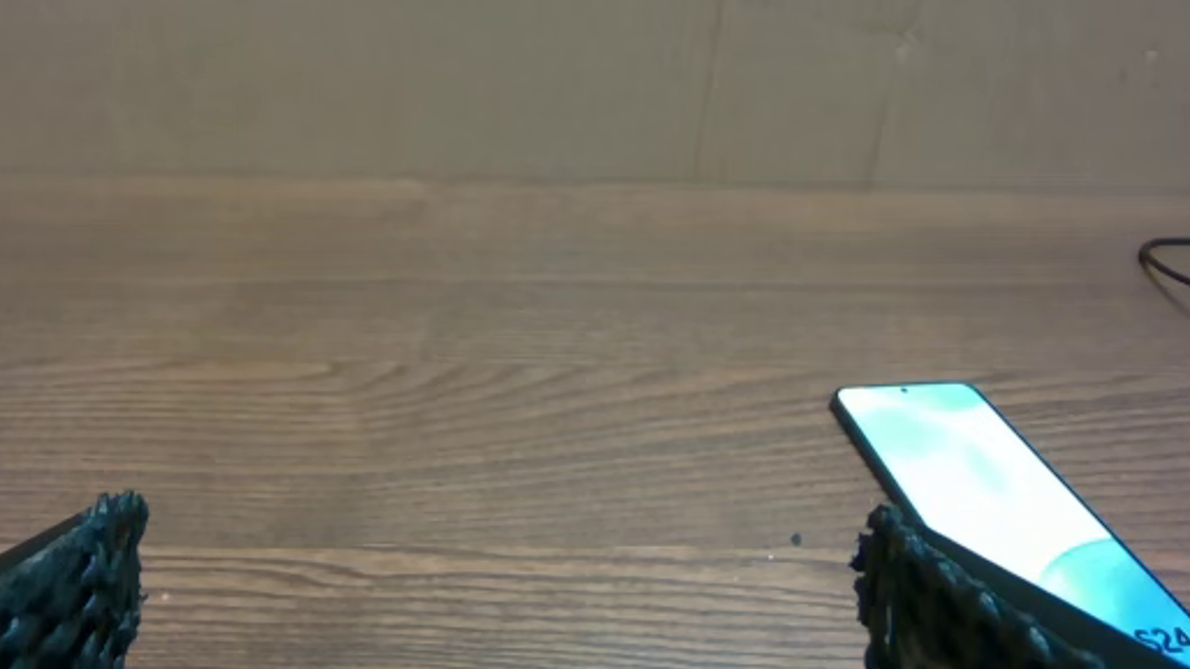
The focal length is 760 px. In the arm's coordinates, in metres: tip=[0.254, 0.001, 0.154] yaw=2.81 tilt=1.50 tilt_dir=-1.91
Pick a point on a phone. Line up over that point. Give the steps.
Phone: pixel (961, 471)
Going straight down, the gripper lands: below the picture
Error right in the picture ≈ 0.206 m
Error up in the picture ≈ 0.179 m
Picture right, in the arm's axes = (cos(yaw), sin(yaw)) = (cos(2.81), sin(2.81)) = (-0.946, 0.326)
Picture up, in the arm's axes = (-sin(yaw), cos(yaw)) = (-0.326, -0.946)
Move = error right * picture right + error up * picture up = 0.206 * (-0.946, 0.326) + 0.179 * (-0.326, -0.946) = (-0.253, -0.102) m
Target = tip + move = (0.254, 0.001) + (-0.253, -0.102) = (0.001, -0.101) m
Length of the move = sqrt((-0.253)^2 + (-0.102)^2) = 0.273 m
Lined up before moving (within 0.02 m)? 0.273 >= 0.02, so no
